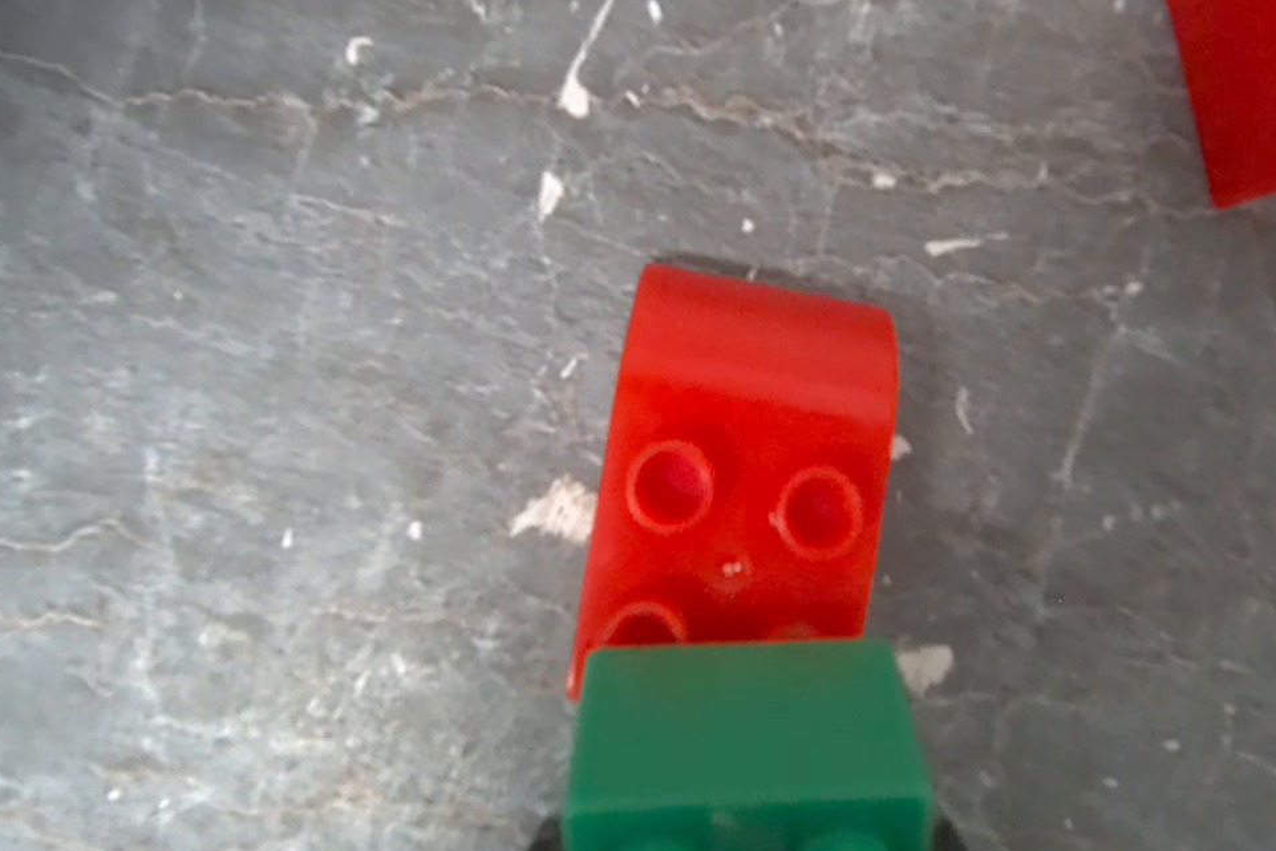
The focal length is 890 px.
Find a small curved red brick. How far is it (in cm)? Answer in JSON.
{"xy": [742, 437], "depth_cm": 9.6}
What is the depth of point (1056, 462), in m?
0.120
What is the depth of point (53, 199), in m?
0.112
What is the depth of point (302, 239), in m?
0.114
